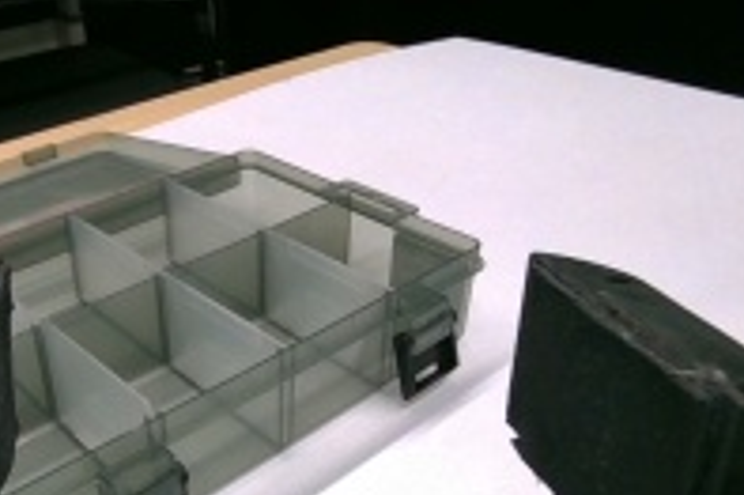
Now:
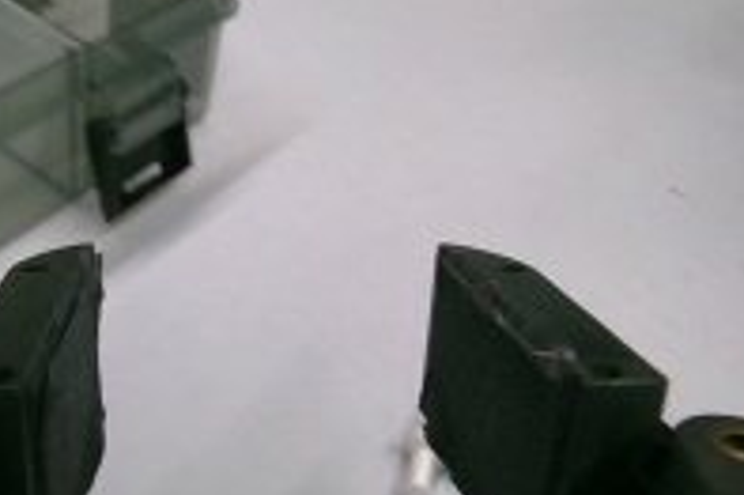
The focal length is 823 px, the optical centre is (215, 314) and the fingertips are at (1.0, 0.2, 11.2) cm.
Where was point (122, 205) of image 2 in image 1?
[415, 390]
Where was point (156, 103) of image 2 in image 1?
[437, 324]
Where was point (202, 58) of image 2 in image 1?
[461, 298]
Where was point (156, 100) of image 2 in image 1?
[437, 321]
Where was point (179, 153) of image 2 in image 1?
[450, 357]
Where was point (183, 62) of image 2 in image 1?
[452, 298]
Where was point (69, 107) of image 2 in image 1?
[383, 327]
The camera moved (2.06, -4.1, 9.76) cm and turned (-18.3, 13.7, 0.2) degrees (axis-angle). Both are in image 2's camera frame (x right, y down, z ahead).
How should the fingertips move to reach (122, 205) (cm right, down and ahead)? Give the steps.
In image 1: (415, 390)
Lens distortion: small
With the camera's turn undone = (415, 390) rotated by (18.3, -13.7, -0.2) degrees = (215, 124)
Disparity in x = 215 − 122 = 93 px
Pixels from centre = 215 − 215 = 0 px
Depth = (focal length × move right − pixels from centre × move ahead) ÷ disparity = (823 × 2.06 − 0 × 9.76) ÷ 93 = (1695.38 − 0) ÷ 93 = 1695.38 ÷ 93 = 18.2 cm
Right of the camera = (x − centre x) × depth ÷ focal length = (122 − 215) × 18.2 ÷ 823 = -2.1 cm
Down from the camera = (y − centre y) × depth ÷ focal length = (205 − 314) × 18.2 ÷ 823 = -2.4 cm
From the fingertips = (right, down, depth) − fingertips = (-2.1, -2.4, 18.2) − (1.0, 0.2, 11.2) = (-3.1, -2.6, 7.0) cm
If I closed now, would that point be between the fingertips? no
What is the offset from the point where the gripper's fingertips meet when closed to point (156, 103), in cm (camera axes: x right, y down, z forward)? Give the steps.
In image 1: (437, 324)
Lens distortion: small
With the camera's turn undone = (437, 324) rotated by (18.3, -13.7, -0.2) degrees = (239, 56)
Disparity in x = 239 − 156 = 83 px
Pixels from centre = 239 − 215 = 24 px
Depth = (focal length × move right − pixels from centre × move ahead) ÷ disparity = (823 × 2.06 − 24 × 9.76) ÷ 83 = (1695.38 − 234.24) ÷ 83 = 1461.14 ÷ 83 = 17.6 cm
Right of the camera = (x − centre x) × depth ÷ focal length = (156 − 215) × 17.6 ÷ 823 = -1.3 cm
Down from the camera = (y − centre y) × depth ÷ focal length = (103 − 314) × 17.6 ÷ 823 = -4.5 cm
From the fingertips = (right, down, depth) − fingertips = (-1.3, -4.5, 17.6) − (1.0, 0.2, 11.2) = (-2.3, -4.7, 6.4) cm
If I closed now, would that point be between the fingertips? no
